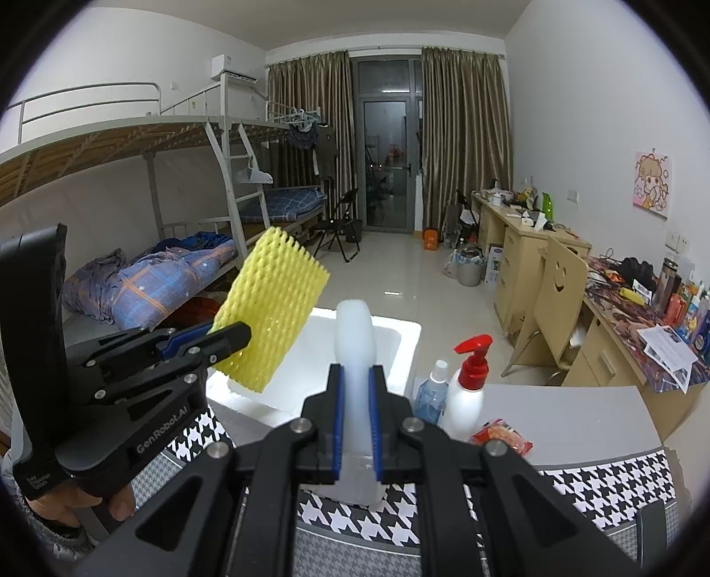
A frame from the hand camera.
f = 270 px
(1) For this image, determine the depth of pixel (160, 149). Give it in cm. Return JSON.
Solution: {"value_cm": 167.9}
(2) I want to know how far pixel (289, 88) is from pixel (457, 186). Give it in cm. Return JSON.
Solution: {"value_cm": 274.7}
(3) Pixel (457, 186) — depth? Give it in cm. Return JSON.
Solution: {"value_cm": 312.5}
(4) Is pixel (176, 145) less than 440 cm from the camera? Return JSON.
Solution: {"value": true}
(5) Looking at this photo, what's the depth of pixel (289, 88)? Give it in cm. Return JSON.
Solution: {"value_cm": 290.6}
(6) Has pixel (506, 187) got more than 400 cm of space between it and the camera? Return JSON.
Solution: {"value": false}
